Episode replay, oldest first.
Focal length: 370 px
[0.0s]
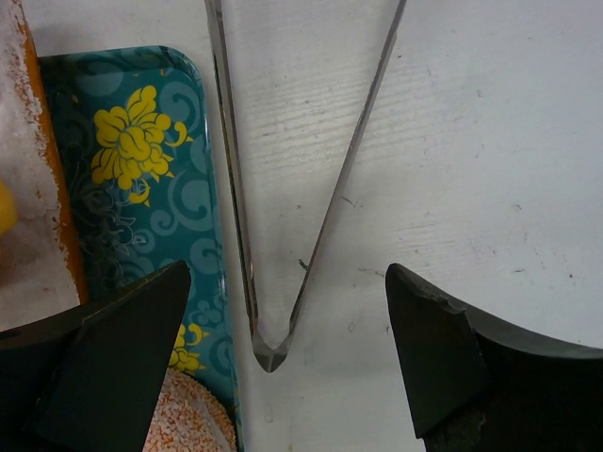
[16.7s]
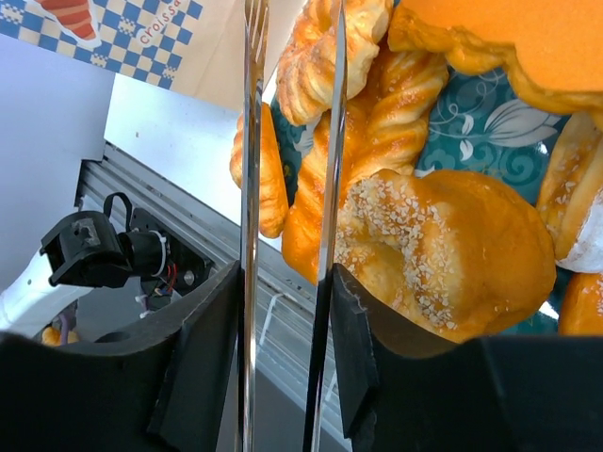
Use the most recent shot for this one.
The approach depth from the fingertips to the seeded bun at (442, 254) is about 2.5 cm.
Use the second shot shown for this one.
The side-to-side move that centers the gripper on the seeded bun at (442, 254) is 7.5 cm right.
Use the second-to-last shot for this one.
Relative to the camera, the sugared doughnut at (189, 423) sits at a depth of 19.3 cm.
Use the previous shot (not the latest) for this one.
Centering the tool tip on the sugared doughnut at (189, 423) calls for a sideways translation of 5.3 cm left.
